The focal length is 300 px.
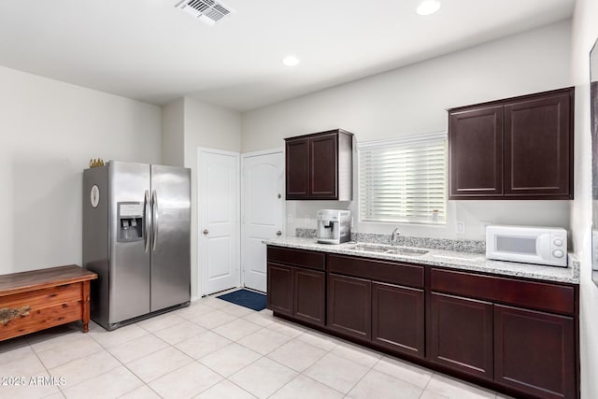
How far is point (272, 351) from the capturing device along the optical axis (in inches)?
113

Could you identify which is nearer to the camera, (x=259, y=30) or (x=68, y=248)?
(x=259, y=30)

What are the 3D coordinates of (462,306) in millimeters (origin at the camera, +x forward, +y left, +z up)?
(2322, -1256, -816)

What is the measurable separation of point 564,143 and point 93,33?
150 inches

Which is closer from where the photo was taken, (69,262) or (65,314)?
(65,314)

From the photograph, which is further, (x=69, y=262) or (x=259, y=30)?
(x=69, y=262)

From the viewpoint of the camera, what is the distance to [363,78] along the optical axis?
3.58m

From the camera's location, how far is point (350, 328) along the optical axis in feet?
9.67

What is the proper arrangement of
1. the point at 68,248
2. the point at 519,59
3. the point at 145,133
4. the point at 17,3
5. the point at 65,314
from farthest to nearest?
the point at 145,133 > the point at 68,248 > the point at 65,314 > the point at 519,59 > the point at 17,3

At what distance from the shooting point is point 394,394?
222 cm

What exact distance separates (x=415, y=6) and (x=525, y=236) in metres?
1.91

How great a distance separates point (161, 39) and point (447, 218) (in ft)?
10.3

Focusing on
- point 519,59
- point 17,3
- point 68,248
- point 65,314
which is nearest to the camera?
point 17,3

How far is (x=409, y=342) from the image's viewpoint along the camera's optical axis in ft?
8.46

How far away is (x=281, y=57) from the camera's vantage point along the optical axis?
3092 mm

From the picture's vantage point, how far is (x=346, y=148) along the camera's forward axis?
3533 mm

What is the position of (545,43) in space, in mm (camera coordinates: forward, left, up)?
(2520, -2046, 1297)

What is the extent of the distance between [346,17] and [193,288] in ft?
12.3

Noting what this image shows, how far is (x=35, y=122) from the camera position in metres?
3.48

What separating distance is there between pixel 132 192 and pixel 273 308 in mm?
2104

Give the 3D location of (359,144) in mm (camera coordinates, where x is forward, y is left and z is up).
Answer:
(3596, -715, 654)

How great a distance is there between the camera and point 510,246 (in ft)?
7.68

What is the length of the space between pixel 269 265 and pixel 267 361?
1172 millimetres
